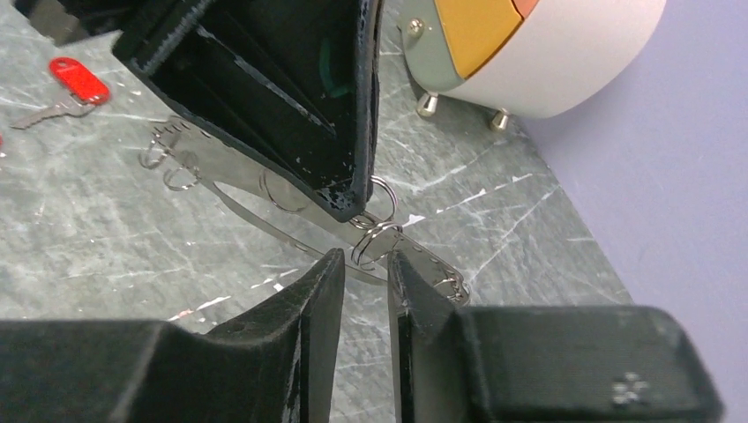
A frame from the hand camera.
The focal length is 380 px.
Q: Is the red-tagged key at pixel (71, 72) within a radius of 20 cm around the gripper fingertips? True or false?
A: False.
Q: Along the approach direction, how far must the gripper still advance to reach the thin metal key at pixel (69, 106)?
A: Around 16.7 cm to go.
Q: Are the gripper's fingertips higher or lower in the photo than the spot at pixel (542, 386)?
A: The gripper's fingertips are higher in the photo.
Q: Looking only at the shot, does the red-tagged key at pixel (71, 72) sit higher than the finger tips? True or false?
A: True.
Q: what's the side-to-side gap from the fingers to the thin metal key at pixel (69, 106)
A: 23.6 cm left, roughly.
